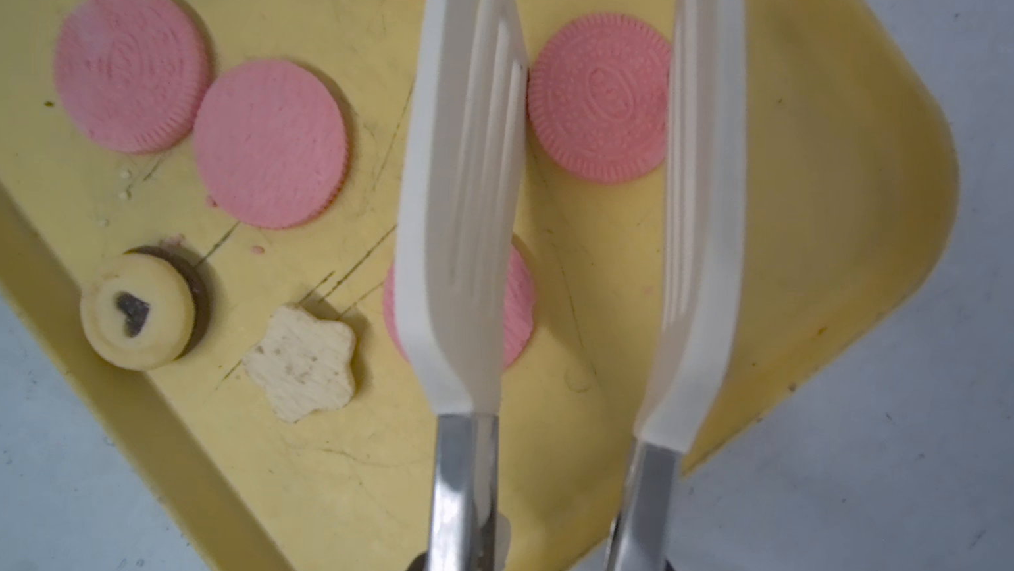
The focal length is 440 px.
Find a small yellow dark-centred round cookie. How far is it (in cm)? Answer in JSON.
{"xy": [136, 301], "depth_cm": 12.2}
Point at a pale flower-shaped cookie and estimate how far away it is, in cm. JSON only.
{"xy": [299, 361], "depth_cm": 12.3}
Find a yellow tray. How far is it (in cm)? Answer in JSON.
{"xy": [299, 507], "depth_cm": 13.2}
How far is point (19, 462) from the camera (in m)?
0.137
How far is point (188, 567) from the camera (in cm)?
13.7
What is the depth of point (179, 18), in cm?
12.2
